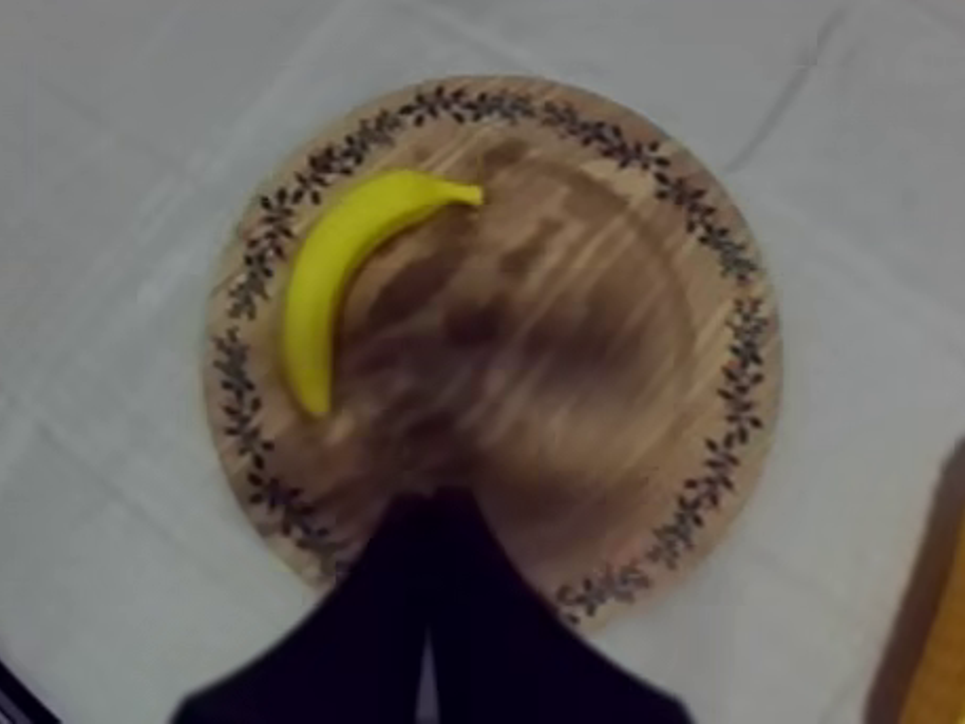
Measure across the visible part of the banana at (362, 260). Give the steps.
Actual size: about 12.7 cm
Endpoints: (283, 368), (426, 174)
Size in the image = sqrt((426 - 283)^2 + (368 - 174)^2) = 241 px
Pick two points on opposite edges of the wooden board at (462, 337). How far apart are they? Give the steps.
Actual size: about 31.2 cm
Endpoints: (209, 297), (779, 389)
Size in the image = sqrt((779 - 209)^2 + (389 - 297)^2) = 577 px
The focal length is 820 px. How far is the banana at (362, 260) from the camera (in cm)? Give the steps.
Depth = focal length * actual size / size in the image = 820 * 12.7 / 241 = 43.2 cm
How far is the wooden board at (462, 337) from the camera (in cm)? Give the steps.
Depth = focal length * actual size / size in the image = 820 * 31.2 / 577 = 44.3 cm
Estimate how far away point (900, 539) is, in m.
0.401
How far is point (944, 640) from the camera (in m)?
0.352
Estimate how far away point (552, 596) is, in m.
0.396
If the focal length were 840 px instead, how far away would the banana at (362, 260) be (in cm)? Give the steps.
Depth = focal length * actual size / size in the image = 840 * 12.7 / 241 = 44.3 cm
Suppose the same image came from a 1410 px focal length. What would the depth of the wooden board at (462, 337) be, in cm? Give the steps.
Depth = focal length * actual size / size in the image = 1410 * 31.2 / 577 = 76.2 cm
